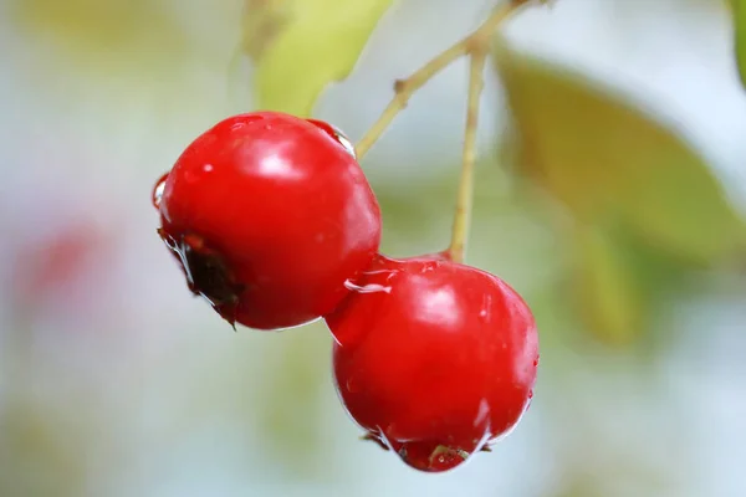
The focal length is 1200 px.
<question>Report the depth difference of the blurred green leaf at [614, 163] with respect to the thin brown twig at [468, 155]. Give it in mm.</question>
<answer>20</answer>
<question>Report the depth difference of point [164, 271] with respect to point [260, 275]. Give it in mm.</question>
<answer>64</answer>
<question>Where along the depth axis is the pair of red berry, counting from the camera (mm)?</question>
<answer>48</answer>
